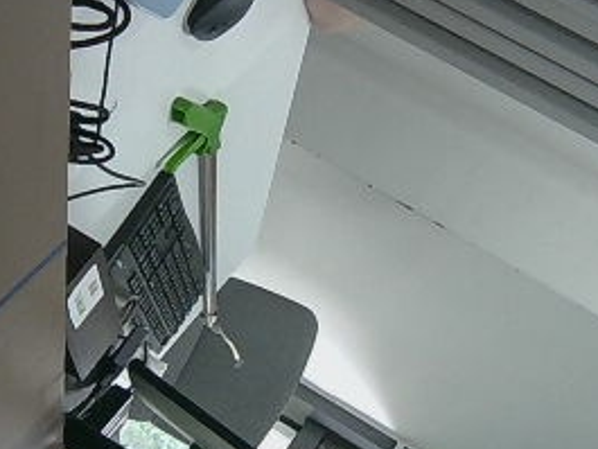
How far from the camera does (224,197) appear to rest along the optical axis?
61.73 inches

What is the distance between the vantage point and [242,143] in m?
1.512

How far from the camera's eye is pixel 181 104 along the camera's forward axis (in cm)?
120.3

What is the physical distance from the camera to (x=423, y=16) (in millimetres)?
506

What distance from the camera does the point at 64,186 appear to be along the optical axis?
806 millimetres

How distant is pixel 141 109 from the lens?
3.707ft

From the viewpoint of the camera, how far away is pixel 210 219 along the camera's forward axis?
152.3cm

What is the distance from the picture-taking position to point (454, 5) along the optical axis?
49.2 cm

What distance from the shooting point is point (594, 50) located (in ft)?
1.562
